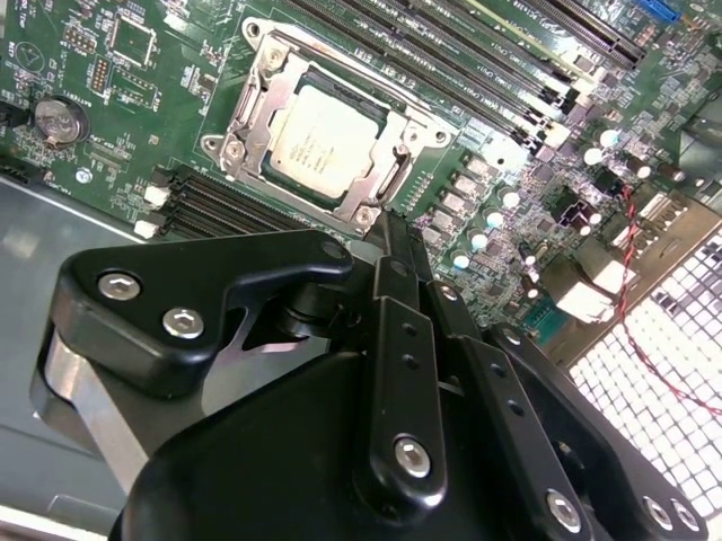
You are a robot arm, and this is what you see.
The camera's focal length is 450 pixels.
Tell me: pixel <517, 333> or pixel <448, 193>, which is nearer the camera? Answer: pixel <517, 333>
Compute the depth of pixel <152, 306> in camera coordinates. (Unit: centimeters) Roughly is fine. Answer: 7
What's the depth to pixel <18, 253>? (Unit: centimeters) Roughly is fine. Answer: 19
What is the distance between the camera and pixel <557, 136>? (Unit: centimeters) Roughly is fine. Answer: 19
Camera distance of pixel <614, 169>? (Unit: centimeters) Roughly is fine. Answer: 21
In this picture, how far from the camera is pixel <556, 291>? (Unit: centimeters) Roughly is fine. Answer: 23
